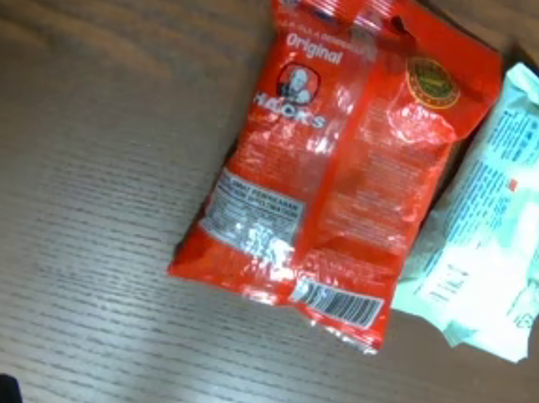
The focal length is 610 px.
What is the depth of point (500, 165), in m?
0.281
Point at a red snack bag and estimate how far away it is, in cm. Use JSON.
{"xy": [380, 81], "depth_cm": 25.8}
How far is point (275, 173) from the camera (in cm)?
26.6
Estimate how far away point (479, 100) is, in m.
0.276
